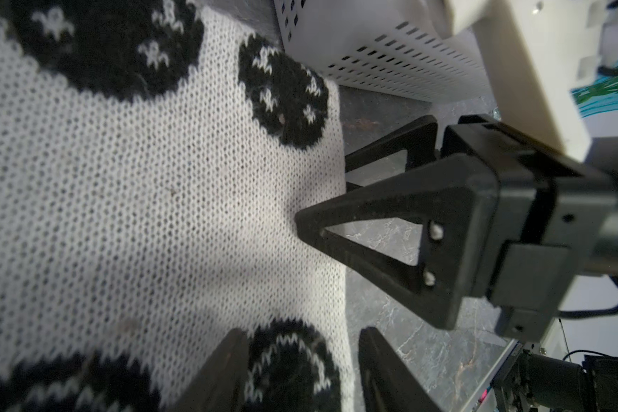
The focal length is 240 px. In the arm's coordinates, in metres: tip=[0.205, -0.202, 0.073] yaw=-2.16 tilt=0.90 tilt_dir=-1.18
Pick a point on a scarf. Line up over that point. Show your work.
Scarf: pixel (141, 202)
Going straight down, the gripper lands at: (259, 323)
Gap right in the image ≈ -0.058 m
Gap up in the image ≈ 0.051 m
Image right, in the arm's axes = (cos(yaw), sin(yaw)) = (cos(-2.16), sin(-2.16)) = (-0.556, -0.831)
Image up, in the arm's axes = (-sin(yaw), cos(yaw)) = (0.831, -0.556)
Move = gap right × image right + gap up × image up = -0.058 × (-0.556, -0.831) + 0.051 × (0.831, -0.556) = (0.075, 0.020) m
Target = tip + move = (0.205, -0.202) + (0.075, 0.020) = (0.280, -0.182) m
Length of the move = √(0.075² + 0.020²) = 0.078 m
Lined up to begin with (within 0.02 m)? 0.078 ≥ 0.02, so no
